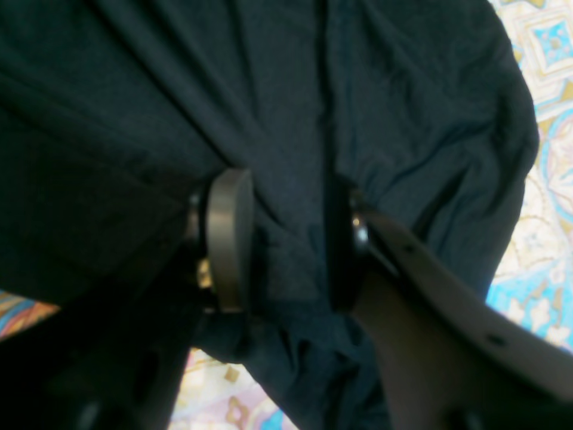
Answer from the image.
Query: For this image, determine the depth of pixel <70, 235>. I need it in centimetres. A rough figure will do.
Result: 17 cm
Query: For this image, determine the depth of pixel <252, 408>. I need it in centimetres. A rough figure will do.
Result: 19 cm
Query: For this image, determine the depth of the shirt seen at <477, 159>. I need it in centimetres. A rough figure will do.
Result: 21 cm
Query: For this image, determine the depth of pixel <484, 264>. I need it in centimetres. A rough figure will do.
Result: 21 cm
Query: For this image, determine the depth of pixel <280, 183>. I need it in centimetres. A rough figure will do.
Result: 20 cm
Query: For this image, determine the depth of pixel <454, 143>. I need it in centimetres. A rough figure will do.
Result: 21 cm
